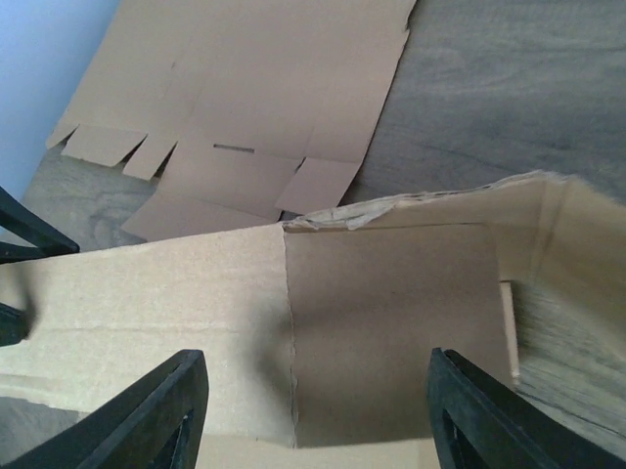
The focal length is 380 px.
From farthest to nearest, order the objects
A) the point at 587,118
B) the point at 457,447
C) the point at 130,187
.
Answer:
the point at 130,187, the point at 587,118, the point at 457,447

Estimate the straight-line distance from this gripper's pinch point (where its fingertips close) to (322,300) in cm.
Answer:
2.5

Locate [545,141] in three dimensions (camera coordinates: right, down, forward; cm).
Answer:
(15.7, -6.3, 25.4)

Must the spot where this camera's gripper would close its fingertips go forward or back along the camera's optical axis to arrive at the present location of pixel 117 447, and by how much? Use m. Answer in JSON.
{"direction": "back", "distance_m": 0.035}

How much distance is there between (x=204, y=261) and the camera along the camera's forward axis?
127 millimetres

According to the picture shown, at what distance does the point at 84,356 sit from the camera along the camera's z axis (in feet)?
0.46

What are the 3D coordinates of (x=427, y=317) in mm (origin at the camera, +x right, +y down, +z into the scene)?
(35, 25, 114)

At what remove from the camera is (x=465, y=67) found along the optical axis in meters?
0.30

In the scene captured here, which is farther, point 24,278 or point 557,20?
point 557,20

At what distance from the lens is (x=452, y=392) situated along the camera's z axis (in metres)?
0.08

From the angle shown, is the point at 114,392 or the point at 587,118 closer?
the point at 114,392

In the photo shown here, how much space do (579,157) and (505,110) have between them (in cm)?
6.0

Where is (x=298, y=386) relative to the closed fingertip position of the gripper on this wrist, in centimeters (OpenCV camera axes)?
(-0.5, 1.0, 1.6)

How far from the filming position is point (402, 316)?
0.374 feet

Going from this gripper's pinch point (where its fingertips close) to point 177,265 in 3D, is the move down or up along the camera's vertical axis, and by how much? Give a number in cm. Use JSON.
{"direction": "up", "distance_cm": 2.4}

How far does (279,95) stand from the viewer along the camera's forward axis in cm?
38.4

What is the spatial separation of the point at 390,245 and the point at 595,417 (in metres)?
0.18

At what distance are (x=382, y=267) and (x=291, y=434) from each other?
0.182 feet

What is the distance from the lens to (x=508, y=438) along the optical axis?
6.3cm

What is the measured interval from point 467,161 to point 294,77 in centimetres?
19.8

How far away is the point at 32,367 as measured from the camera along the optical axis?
5.99 inches

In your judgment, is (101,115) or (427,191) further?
(101,115)

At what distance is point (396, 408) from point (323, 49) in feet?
1.16

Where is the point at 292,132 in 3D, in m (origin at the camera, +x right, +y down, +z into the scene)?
(-0.017, -0.096, 0.360)

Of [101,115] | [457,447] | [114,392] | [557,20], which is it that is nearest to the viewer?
[457,447]

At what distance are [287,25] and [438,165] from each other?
0.819 ft

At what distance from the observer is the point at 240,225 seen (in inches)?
13.97
